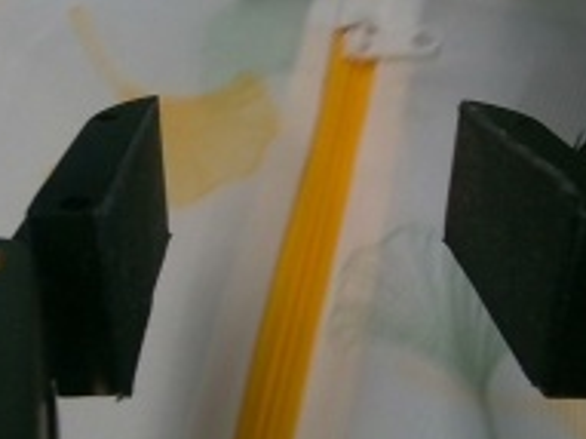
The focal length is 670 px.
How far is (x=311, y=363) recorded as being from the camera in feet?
0.442

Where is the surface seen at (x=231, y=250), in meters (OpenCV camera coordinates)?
(-0.013, 0.006, 0.143)

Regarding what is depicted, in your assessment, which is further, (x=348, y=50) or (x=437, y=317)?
(x=348, y=50)

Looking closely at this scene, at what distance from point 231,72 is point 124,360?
0.098 m

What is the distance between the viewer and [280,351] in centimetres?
13.5

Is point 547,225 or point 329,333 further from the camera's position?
point 329,333

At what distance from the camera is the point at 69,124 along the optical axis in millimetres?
152

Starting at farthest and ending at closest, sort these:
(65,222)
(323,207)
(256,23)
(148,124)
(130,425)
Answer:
(256,23) > (323,207) > (130,425) > (148,124) > (65,222)

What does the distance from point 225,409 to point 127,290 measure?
5.4 centimetres

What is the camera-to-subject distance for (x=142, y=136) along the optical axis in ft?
0.305

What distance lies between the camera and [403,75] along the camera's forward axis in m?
0.166

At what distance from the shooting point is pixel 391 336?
138 mm

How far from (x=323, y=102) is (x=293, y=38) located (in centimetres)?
2.1

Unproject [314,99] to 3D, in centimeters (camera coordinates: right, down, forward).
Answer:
(0.5, -2.9, 16.1)

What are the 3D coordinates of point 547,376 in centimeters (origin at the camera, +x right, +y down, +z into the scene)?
(3.1, 1.9, 8.4)

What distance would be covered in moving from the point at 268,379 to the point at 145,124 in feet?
0.199

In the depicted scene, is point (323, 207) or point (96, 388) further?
point (323, 207)

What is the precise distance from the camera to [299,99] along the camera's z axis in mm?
161

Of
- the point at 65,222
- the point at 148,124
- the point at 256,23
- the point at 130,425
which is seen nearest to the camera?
the point at 65,222

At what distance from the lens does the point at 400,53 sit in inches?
6.61

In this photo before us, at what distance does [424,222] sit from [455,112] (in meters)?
0.032

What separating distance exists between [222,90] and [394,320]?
6.8 cm

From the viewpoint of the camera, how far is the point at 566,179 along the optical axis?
0.259 feet
